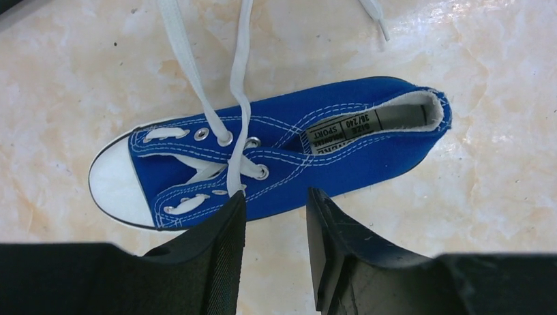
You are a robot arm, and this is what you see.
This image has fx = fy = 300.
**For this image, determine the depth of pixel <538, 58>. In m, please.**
0.18 meters

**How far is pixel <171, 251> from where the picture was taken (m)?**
0.07 meters

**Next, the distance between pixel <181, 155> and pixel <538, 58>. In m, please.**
0.24 meters

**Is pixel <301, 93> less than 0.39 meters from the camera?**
yes

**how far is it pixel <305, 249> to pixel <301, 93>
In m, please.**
0.12 meters

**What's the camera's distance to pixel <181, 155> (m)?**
0.19 meters

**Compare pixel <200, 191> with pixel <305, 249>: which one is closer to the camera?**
pixel <200, 191>

